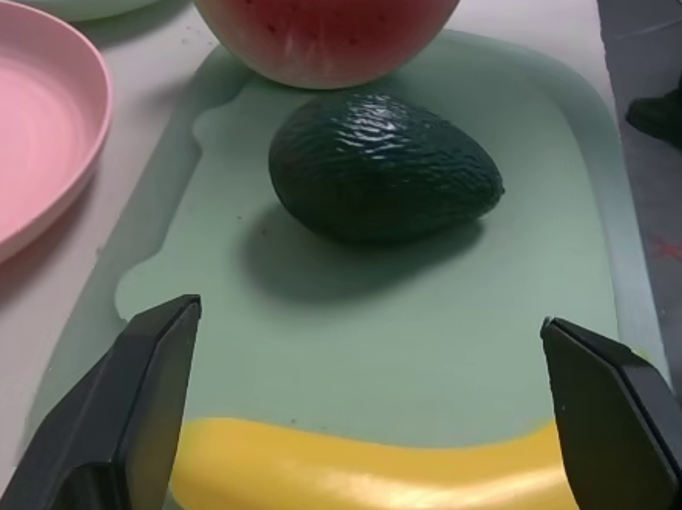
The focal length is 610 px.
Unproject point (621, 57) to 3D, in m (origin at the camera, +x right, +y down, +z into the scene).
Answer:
(0.778, -0.548, 1.756)

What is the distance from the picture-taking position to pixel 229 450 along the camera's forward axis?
0.16m

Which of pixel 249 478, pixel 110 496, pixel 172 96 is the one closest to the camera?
pixel 110 496

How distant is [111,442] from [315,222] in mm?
158

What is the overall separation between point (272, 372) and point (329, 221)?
0.06 m

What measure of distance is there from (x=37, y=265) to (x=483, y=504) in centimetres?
19.0

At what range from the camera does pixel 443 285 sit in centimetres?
24.4

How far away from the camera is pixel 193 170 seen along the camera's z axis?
281 millimetres

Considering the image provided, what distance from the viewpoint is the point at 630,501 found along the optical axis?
0.291ft

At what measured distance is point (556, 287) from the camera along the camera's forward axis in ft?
0.81

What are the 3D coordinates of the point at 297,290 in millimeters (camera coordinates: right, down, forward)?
(-17, 14, 239)

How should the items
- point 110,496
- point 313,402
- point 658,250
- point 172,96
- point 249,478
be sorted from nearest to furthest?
point 110,496 < point 249,478 < point 313,402 < point 172,96 < point 658,250

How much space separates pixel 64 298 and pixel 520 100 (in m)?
0.24

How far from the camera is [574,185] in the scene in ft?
0.95

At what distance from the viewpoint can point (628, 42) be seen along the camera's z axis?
180.7 centimetres

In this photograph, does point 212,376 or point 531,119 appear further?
point 531,119

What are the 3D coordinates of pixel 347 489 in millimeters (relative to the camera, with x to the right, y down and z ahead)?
(2, 59, 150)

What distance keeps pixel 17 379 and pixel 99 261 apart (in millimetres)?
57

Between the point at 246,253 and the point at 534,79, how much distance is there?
0.20 metres

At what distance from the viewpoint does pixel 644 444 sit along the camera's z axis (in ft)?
0.28

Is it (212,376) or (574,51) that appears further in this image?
(574,51)

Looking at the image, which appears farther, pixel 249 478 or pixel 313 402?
pixel 313 402

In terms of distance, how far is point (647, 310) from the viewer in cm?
24.4
